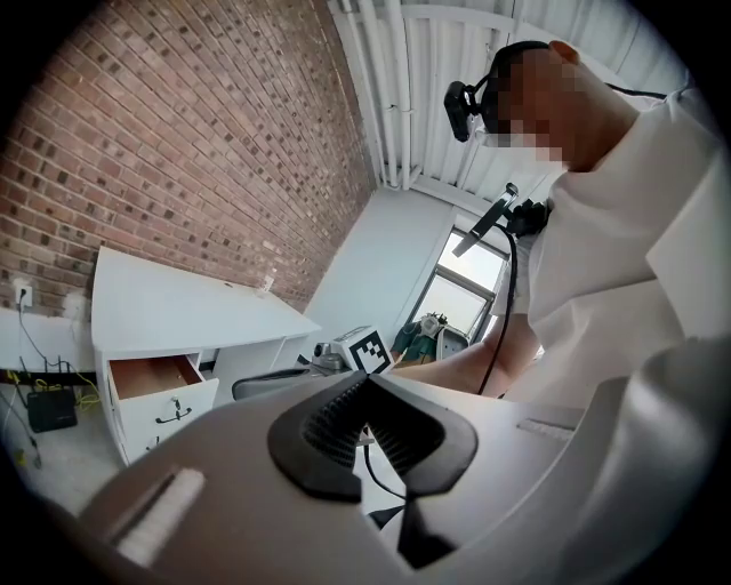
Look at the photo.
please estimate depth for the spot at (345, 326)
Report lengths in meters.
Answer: 2.100 m
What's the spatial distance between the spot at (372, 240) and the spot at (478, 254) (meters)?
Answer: 1.546 m
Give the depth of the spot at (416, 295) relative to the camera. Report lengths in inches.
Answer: 79.2 in
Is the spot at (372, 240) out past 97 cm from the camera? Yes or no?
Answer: yes
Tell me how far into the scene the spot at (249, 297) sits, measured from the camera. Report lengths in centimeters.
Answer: 101.4 cm
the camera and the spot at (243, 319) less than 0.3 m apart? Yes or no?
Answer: no
